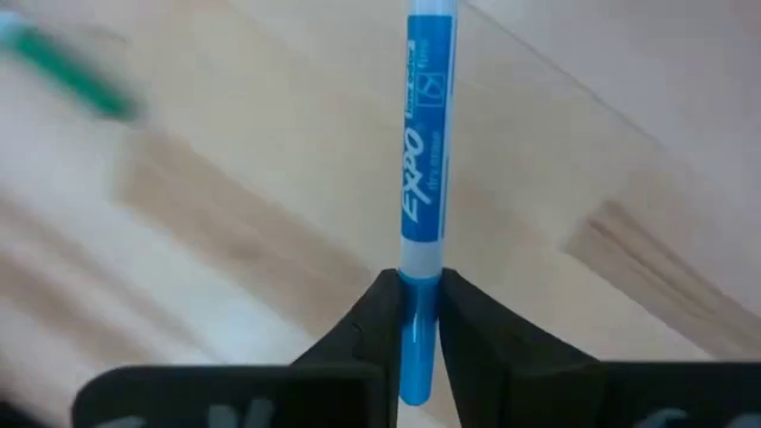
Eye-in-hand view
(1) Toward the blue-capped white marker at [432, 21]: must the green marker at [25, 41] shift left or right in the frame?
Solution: right
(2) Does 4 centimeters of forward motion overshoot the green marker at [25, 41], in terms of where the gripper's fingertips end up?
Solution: no
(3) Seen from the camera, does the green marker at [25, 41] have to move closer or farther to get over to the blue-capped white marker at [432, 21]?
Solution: closer
